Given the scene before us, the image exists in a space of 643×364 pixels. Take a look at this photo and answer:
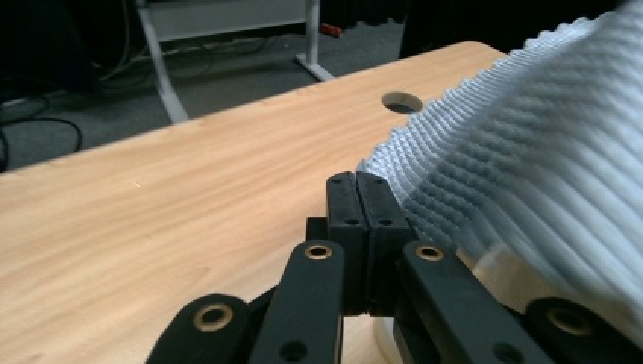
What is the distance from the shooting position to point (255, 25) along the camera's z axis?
1.485m

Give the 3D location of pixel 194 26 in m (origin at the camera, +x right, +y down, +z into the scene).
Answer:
(-0.525, -0.645, 1.354)

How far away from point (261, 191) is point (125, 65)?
1.652 meters

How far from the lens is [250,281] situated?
22.4 centimetres

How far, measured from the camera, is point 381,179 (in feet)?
0.376

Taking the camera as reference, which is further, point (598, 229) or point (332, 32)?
point (332, 32)

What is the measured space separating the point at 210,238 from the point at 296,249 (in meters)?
0.191

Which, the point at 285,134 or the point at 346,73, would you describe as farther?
the point at 346,73

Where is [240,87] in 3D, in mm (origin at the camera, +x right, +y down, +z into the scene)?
(-386, -452, 1561)

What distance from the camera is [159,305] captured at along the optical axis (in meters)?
0.209

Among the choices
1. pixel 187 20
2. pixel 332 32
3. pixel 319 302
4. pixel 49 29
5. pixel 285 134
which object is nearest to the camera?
pixel 319 302

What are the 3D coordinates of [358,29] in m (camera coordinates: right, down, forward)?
(0.244, -1.014, 2.177)

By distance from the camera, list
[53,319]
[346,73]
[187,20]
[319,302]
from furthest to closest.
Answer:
1. [346,73]
2. [187,20]
3. [53,319]
4. [319,302]

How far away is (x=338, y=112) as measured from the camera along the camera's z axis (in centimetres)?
37.1

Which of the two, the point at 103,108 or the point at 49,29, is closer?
the point at 49,29

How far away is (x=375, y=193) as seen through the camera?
0.098m

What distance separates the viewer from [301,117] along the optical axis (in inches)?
14.18

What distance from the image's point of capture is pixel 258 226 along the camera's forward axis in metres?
0.256

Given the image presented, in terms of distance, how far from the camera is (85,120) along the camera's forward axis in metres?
1.318

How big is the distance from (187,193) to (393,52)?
6.413 feet

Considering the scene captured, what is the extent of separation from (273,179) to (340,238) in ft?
0.713

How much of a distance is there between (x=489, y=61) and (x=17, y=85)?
5.771 ft
